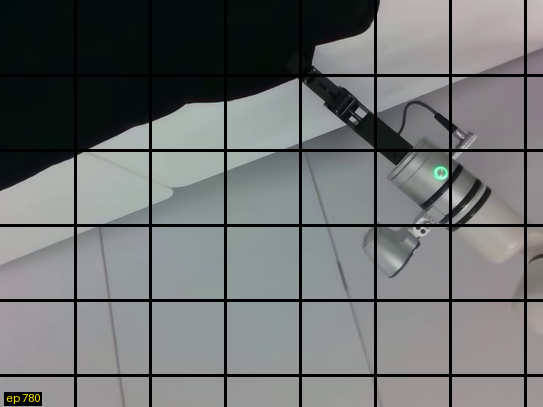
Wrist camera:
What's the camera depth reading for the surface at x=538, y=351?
0.667 meters.
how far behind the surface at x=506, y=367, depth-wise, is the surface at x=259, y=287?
0.141 meters.
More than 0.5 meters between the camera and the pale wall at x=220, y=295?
Yes.
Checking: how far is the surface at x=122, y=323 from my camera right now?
0.879 meters.
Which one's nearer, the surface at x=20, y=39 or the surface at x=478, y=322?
The surface at x=20, y=39.
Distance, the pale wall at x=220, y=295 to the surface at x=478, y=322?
0.386 meters.
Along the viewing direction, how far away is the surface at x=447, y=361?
0.700 meters.
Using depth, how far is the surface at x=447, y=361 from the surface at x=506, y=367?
0.073 meters.
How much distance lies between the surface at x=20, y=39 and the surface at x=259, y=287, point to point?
0.506 meters.
